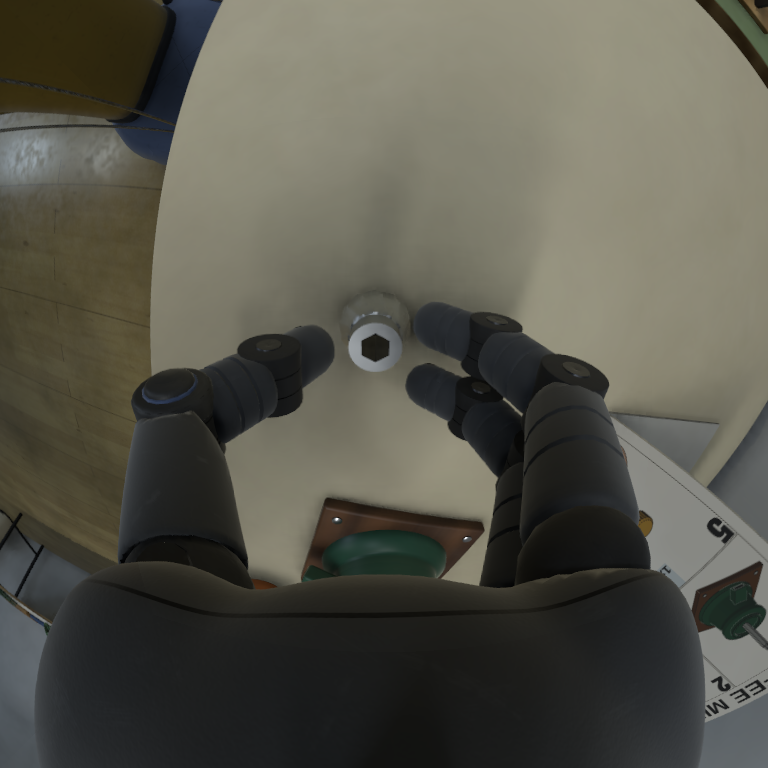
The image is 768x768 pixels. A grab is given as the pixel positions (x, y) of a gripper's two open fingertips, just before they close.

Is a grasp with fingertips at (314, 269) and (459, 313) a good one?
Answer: No

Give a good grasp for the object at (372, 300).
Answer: [[320, 323], [429, 322]]

